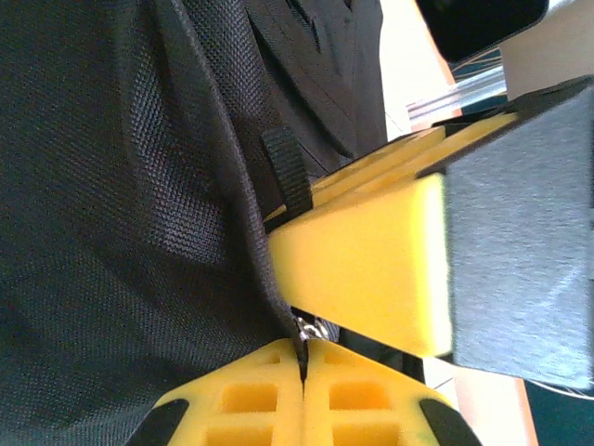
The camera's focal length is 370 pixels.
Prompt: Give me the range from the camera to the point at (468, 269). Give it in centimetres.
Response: Looks like 6.7 cm.

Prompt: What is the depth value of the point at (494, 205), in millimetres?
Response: Its depth is about 66 mm.

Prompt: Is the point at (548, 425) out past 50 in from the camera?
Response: No.

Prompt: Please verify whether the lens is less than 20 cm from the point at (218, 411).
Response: Yes.

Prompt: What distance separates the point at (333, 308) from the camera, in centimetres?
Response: Around 7.7 cm.

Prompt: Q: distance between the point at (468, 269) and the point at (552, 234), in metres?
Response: My estimate is 0.019 m.

